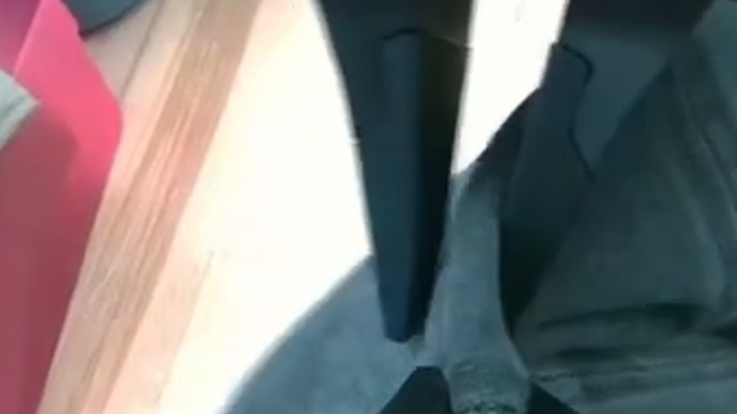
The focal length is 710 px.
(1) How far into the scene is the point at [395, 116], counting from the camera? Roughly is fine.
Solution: 5 in.
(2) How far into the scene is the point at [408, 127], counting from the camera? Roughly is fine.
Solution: 5 in.
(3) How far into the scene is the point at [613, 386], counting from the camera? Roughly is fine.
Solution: 6 in.
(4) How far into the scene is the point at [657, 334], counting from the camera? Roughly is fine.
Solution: 6 in.
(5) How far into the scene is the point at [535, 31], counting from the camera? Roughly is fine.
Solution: 12 in.
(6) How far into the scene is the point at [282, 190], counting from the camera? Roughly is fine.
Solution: 11 in.
